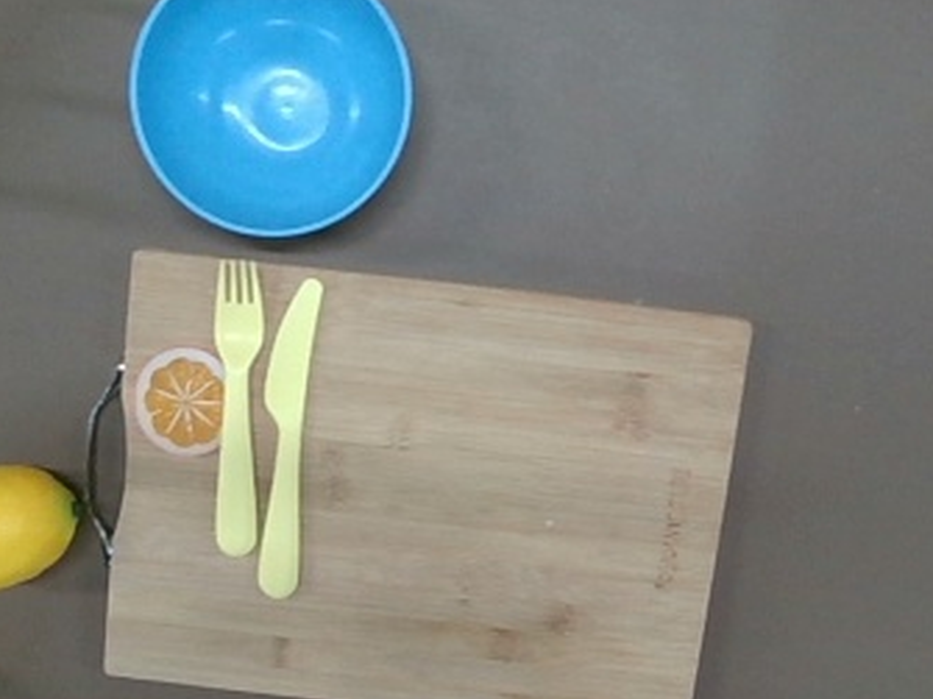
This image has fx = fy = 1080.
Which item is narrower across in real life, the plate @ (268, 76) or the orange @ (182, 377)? orange
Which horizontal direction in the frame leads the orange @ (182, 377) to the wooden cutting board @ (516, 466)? right
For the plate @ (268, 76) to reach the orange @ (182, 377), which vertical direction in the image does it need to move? down
